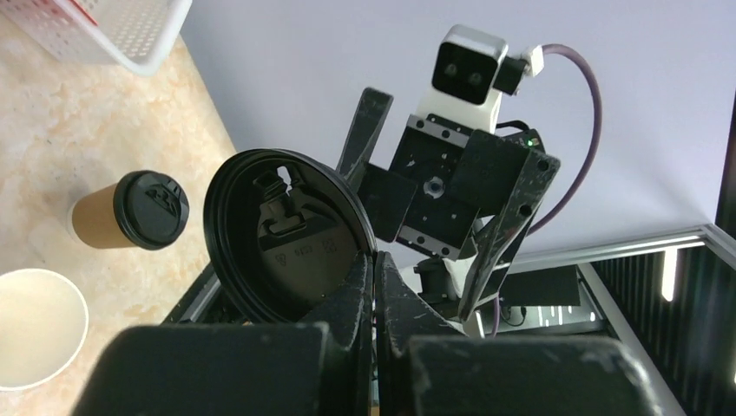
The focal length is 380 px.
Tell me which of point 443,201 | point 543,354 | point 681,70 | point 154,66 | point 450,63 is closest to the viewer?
point 543,354

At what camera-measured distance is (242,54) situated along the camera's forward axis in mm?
743

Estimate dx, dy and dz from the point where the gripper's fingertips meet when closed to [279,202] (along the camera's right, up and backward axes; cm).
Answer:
(-4.2, 2.2, -1.5)

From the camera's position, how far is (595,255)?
34.71 inches

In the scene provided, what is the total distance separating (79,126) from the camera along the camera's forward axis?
447 millimetres

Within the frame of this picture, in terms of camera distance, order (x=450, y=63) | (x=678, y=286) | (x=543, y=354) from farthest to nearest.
(x=678, y=286) > (x=450, y=63) > (x=543, y=354)

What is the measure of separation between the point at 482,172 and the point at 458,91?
6.0 cm

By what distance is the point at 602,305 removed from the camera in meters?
4.300

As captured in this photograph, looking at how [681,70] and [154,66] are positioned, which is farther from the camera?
[681,70]

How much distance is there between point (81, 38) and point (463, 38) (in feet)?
1.289

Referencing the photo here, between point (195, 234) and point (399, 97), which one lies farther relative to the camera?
point (399, 97)

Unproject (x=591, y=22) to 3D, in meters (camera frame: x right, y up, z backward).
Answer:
(0.378, 0.324, -0.646)

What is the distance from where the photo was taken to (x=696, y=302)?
3073 millimetres

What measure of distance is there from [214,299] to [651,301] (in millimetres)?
4328

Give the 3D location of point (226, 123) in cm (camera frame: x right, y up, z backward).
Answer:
(-32.5, 18.6, -82.0)

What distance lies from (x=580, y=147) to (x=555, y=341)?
33.50 inches

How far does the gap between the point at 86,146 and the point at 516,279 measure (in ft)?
3.162

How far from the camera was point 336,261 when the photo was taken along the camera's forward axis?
159 millimetres

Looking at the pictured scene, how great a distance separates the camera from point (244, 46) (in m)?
0.735

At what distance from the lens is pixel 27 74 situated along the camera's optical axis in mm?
402

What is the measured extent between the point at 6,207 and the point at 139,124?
216mm

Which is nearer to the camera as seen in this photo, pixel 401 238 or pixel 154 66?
pixel 401 238

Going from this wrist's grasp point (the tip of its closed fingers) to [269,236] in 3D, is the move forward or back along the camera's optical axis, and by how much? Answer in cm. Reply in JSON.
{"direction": "forward", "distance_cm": 2.0}

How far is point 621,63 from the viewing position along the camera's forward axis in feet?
2.213

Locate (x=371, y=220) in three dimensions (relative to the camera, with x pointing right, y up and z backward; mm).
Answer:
(-2, -9, -277)

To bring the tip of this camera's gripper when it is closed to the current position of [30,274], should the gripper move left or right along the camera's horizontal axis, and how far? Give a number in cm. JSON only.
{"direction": "left", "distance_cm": 26.9}

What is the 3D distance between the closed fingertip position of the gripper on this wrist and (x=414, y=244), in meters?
0.138
